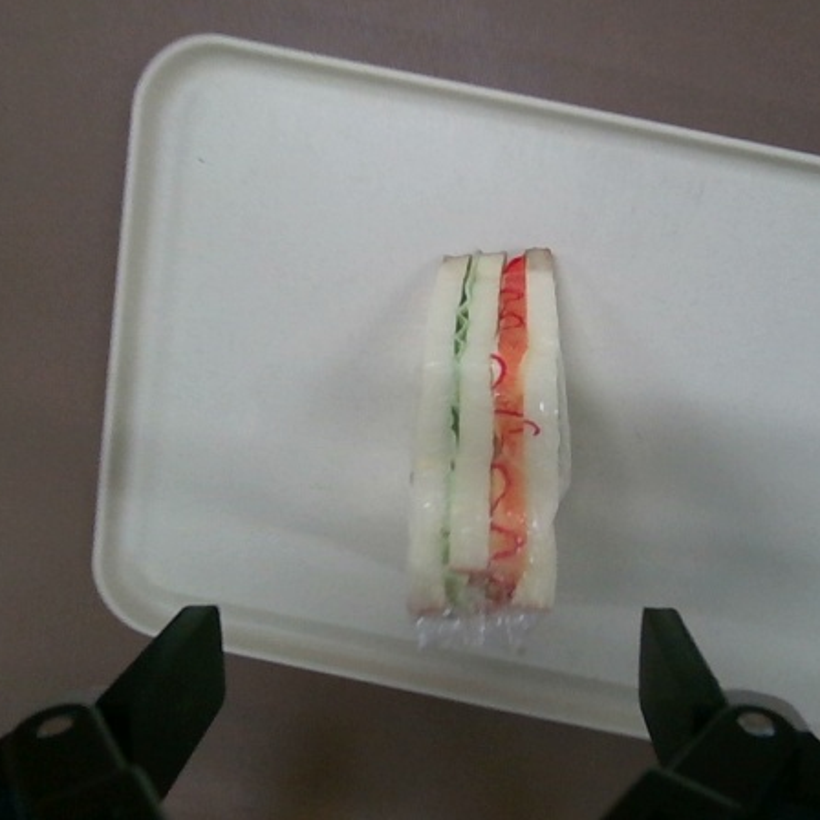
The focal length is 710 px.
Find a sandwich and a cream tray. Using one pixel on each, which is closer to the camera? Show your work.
Sandwich: at (489, 440), depth ≈ 23.6 cm
Cream tray: at (758, 326), depth ≈ 29.2 cm
Compare the depths: 23.6 < 29.2
Answer: sandwich
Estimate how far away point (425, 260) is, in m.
0.295
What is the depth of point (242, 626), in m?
0.333
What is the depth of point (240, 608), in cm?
33.2
